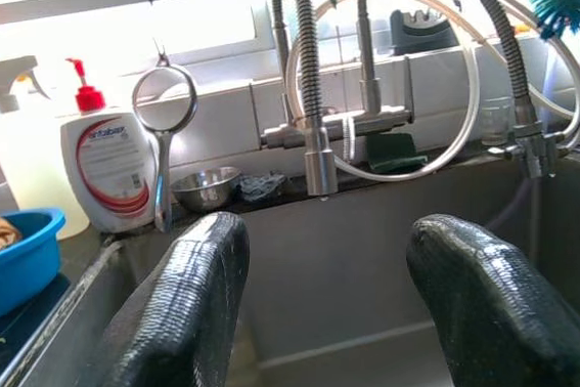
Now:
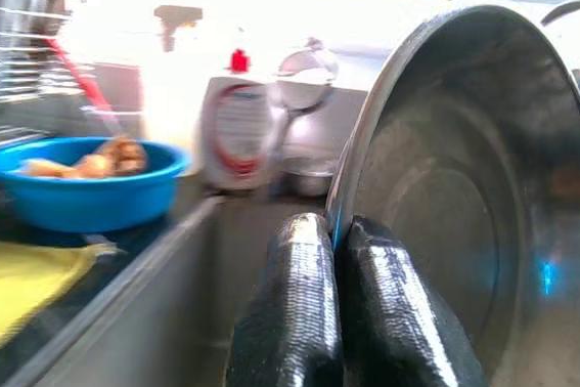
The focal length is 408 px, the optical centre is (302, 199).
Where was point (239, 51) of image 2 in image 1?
[83, 90]
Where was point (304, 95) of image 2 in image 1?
[172, 113]
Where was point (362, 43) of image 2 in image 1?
[215, 46]
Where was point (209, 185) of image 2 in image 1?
[103, 234]
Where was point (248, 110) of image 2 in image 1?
[115, 145]
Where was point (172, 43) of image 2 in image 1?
[13, 101]
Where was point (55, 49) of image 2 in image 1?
out of view
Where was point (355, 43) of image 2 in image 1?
[208, 48]
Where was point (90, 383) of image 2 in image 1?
out of view
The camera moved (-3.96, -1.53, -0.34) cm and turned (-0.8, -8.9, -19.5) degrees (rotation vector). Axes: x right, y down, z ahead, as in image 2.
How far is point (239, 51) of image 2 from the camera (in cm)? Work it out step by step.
Same point in image 1: (83, 90)
Lens distortion: small
With the camera's turn undone = (83, 90) rotated by (0.8, 8.9, 19.5) degrees = (203, 38)
Parallax in x = 203 - 239 = -36 px
Pixels from centre = 203 - 302 = -99 px
Depth = (focal length · move right - pixels from centre · move ahead) / parallax = (408 · (-3.96) - (-99) · (-0.34)) / (-36) = (-1615.68 - 33.66) / (-36) = -1649.34 / (-36) = 45.8 cm
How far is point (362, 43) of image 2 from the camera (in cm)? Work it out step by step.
Same point in image 1: (215, 46)
Lens distortion: small
With the camera's turn undone = (215, 46) rotated by (0.8, 8.9, 19.5) degrees = (334, 32)
Parallax in x = 334 - 362 = -28 px
Pixels from centre = 334 - 302 = 32 px
Depth = (focal length · move right - pixels from centre · move ahead) / parallax = (408 · (-3.96) - 32 · (-0.34)) / (-28) = (-1615.68 - (-10.88)) / (-28) = -1604.8 / (-28) = 57.3 cm
